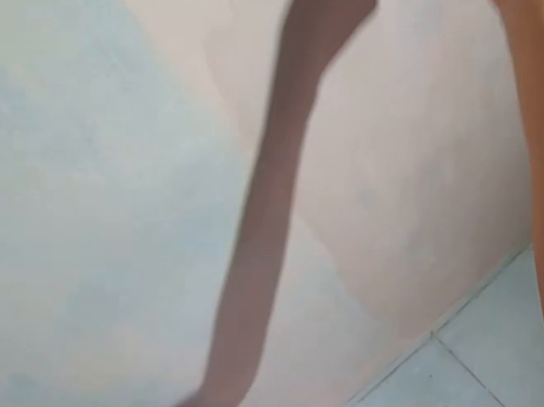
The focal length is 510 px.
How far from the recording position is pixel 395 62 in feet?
1.721

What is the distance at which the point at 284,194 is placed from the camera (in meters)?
0.572

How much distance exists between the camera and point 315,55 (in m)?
0.463

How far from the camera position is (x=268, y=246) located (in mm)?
615

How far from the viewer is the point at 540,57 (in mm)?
259

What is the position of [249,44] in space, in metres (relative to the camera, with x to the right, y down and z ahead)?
(-0.024, -0.132, 0.413)

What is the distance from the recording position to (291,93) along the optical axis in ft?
1.573

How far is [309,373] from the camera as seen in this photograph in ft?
3.109

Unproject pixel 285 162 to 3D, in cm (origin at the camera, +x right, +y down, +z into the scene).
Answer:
(1.4, -4.3, 53.8)

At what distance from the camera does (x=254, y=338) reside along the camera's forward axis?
0.735m

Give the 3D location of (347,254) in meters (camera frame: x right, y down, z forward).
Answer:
(0.111, 0.074, 0.742)

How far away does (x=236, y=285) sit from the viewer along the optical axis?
624 mm
